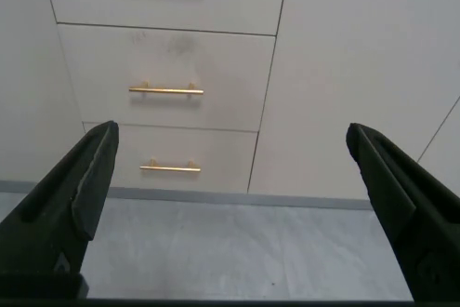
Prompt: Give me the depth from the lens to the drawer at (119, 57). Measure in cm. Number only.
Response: 60.6

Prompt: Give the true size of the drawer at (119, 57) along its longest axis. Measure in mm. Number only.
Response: 413

